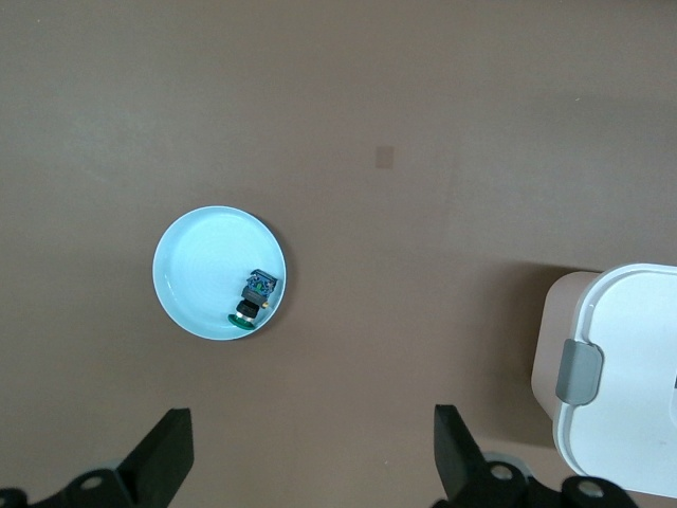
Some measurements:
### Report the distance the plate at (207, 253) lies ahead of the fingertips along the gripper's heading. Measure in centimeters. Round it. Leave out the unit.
41

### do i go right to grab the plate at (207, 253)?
No

